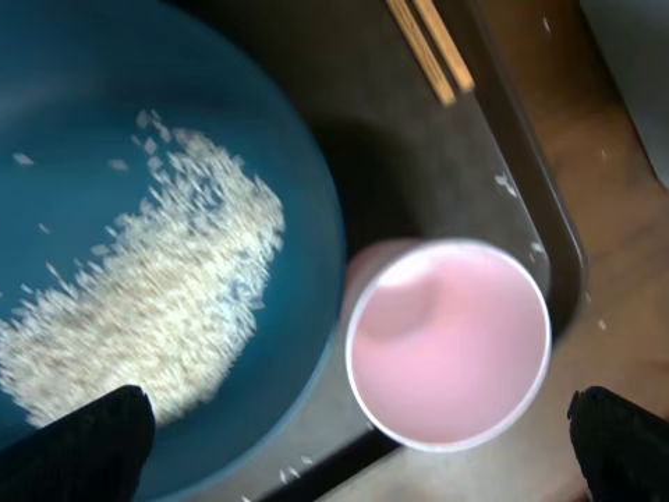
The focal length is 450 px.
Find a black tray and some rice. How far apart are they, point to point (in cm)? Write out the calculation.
Black tray: pixel (420, 155), depth ~ 23.1 cm
Rice: pixel (148, 326), depth ~ 21.2 cm
Offset in the image plane ~ 15.5 cm
Depth offset = 23.1 - 21.2 = 1.9 cm
Total distance = sqrt(offset in the image plane**2 + depth offset**2) = sqrt(15.5**2 + 1.9**2) = 15.6 cm
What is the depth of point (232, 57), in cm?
16.3
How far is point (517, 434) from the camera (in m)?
0.27
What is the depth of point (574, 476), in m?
0.28
